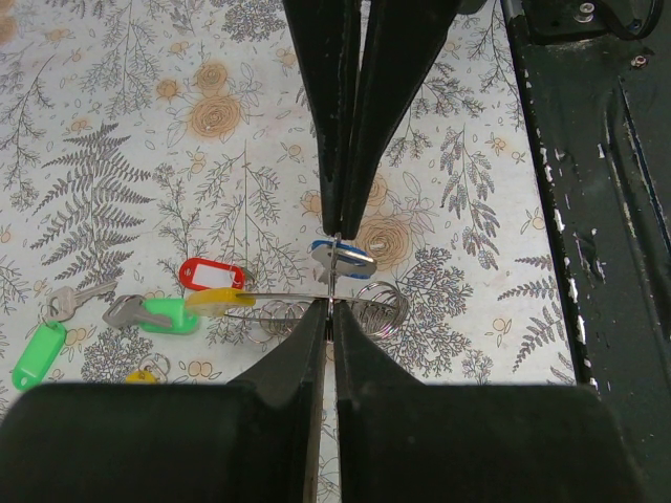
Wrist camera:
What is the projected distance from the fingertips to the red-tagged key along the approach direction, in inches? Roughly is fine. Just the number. 3
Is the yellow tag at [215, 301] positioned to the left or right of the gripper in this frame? left
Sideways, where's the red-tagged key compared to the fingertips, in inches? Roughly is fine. 4 left
